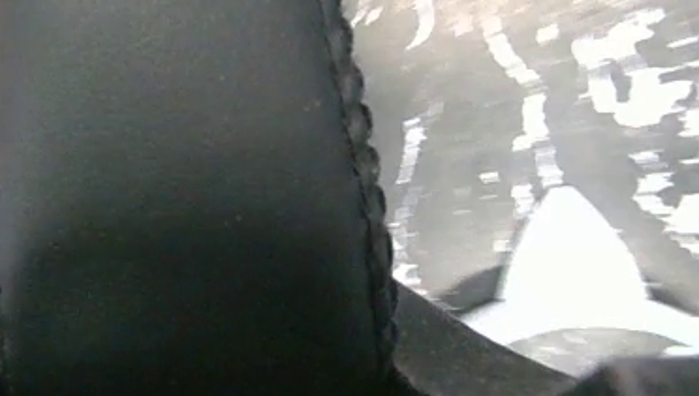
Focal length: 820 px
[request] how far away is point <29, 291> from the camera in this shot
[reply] About 6.9 cm
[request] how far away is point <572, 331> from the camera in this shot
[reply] About 36.6 cm
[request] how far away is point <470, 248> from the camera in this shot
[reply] About 36.1 cm
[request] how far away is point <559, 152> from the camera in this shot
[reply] About 35.4 cm
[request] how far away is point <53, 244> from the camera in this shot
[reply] About 6.8 cm
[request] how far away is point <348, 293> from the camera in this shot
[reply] About 7.9 cm
